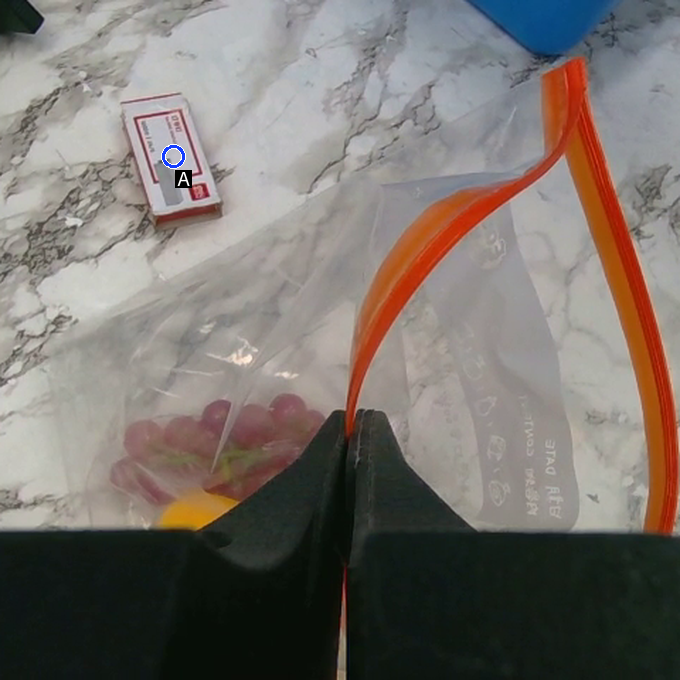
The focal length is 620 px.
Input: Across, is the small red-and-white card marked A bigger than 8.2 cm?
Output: No
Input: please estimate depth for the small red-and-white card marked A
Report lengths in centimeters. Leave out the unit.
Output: 33.7
